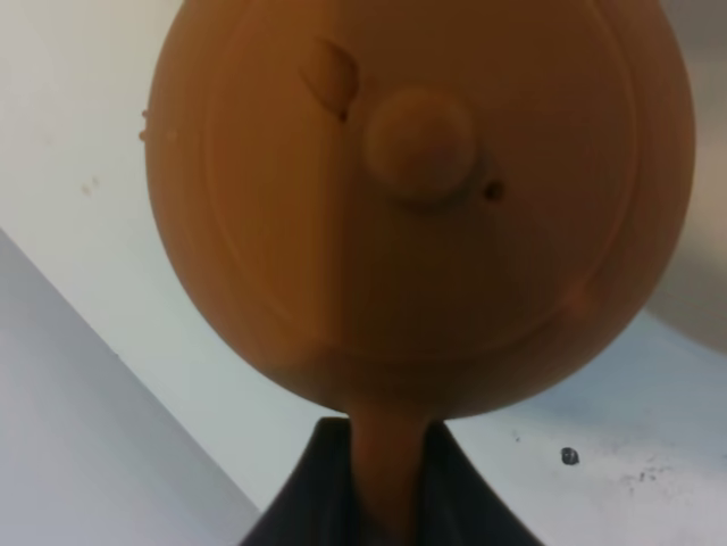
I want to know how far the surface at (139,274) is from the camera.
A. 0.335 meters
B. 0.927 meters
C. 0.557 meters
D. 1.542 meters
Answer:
A
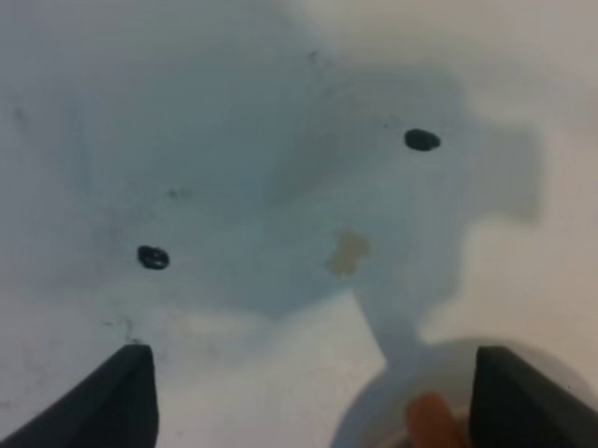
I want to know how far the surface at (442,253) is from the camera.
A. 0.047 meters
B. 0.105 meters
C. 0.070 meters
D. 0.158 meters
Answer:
D
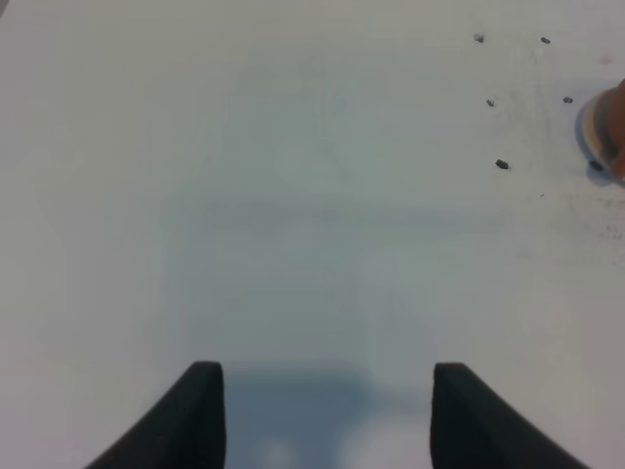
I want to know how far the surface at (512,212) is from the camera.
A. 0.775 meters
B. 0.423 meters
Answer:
B
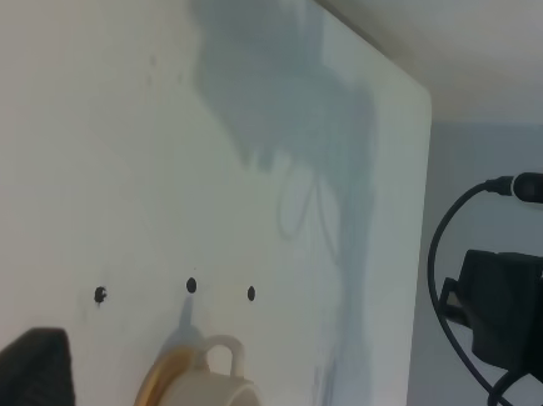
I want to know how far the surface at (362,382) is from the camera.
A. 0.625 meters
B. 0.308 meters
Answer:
A
